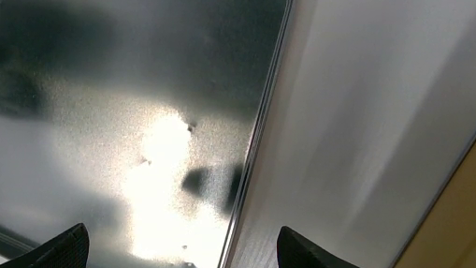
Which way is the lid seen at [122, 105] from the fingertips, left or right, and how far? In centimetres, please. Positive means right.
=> -3.1
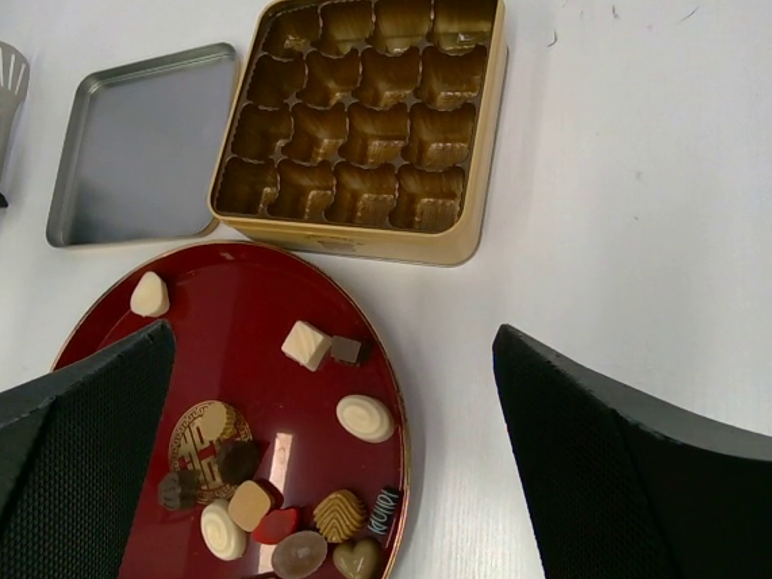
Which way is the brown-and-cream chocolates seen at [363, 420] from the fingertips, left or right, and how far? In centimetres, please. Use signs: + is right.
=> 1.6
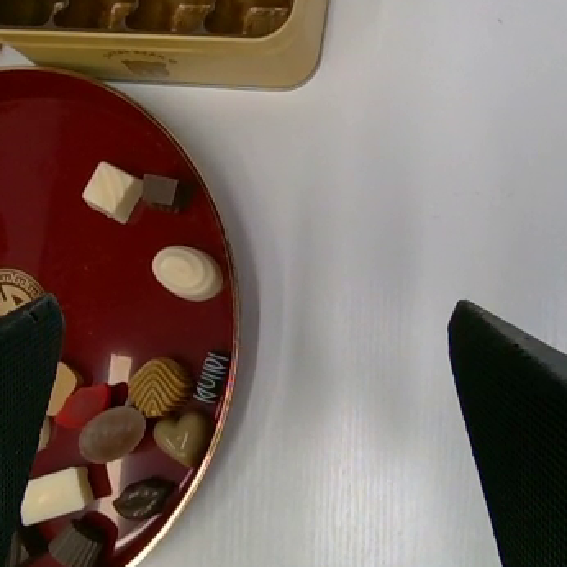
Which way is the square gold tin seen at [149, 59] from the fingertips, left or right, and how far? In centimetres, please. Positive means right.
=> -5.9
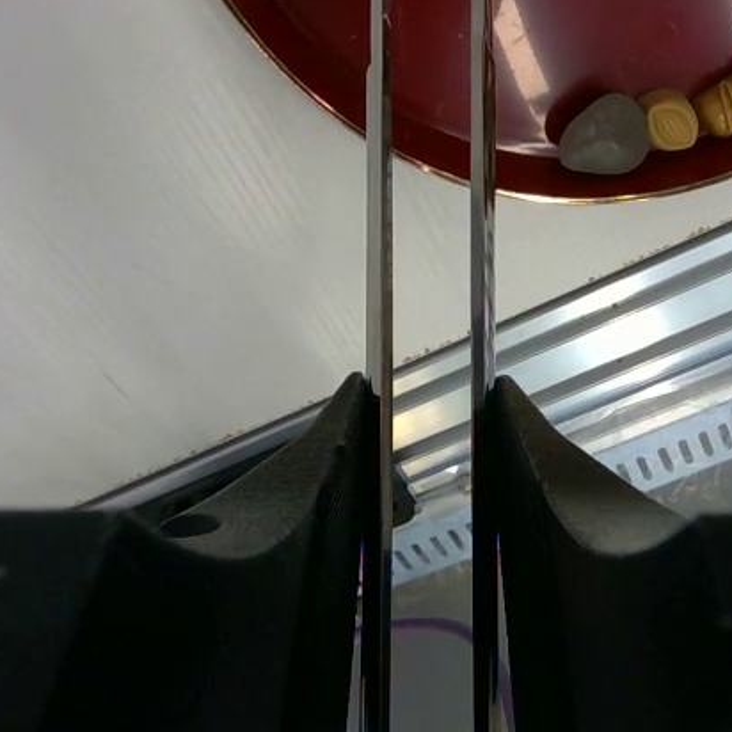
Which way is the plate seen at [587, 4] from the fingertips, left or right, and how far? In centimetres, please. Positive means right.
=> 5.7
